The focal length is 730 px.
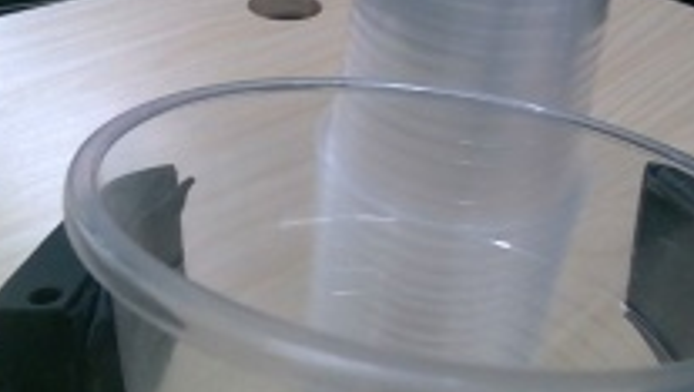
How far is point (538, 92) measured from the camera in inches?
6.00

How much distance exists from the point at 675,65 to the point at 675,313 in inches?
15.54

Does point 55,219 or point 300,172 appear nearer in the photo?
point 300,172

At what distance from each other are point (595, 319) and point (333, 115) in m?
0.061

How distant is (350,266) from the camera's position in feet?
0.531

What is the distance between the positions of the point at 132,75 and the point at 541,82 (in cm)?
28.6

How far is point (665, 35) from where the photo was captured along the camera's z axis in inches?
19.02

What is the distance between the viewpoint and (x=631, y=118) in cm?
39.0

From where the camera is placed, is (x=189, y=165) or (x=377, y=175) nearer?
(x=189, y=165)

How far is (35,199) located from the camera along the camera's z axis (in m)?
0.300

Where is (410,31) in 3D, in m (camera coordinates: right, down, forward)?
(0.013, -0.034, 0.150)

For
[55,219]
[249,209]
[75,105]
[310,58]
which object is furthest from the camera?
[310,58]

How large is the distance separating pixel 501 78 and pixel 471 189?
23mm

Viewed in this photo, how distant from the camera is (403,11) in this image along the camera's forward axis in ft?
0.498

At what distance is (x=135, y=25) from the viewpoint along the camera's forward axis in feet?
1.434

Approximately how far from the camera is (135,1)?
464 millimetres

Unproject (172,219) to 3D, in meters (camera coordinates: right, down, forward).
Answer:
(-0.026, 0.003, 0.106)

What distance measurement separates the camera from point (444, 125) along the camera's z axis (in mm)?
143

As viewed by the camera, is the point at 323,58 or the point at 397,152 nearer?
the point at 397,152

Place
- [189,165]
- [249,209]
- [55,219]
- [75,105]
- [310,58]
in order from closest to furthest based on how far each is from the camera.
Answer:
[189,165] → [249,209] → [55,219] → [75,105] → [310,58]

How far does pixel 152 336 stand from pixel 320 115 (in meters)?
0.081

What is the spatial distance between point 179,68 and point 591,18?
284 millimetres

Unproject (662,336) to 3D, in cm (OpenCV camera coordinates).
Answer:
(4.4, 1.9, 10.2)
